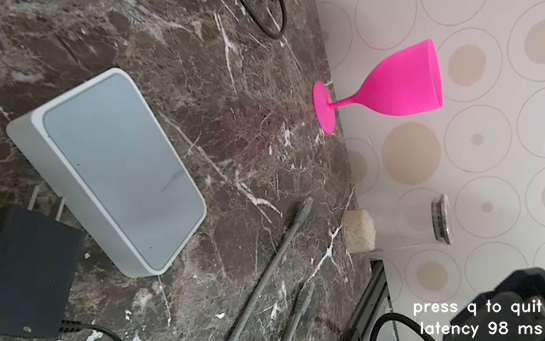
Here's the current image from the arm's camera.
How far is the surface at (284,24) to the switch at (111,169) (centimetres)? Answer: 33.3 cm
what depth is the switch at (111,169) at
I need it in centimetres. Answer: 22.1 cm
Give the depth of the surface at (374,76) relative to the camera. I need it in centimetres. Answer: 51.0 cm
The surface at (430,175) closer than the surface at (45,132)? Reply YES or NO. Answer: NO
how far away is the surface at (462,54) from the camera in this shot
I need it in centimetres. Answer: 59.7 cm
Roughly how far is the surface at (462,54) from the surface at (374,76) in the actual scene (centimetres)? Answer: 19.7 cm
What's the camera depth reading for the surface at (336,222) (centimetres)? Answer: 54.3 cm
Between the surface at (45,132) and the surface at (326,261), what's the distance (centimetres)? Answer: 36.5 cm
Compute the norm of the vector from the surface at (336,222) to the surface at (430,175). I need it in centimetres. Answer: 22.3 cm
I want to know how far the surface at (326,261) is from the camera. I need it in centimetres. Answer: 48.5 cm
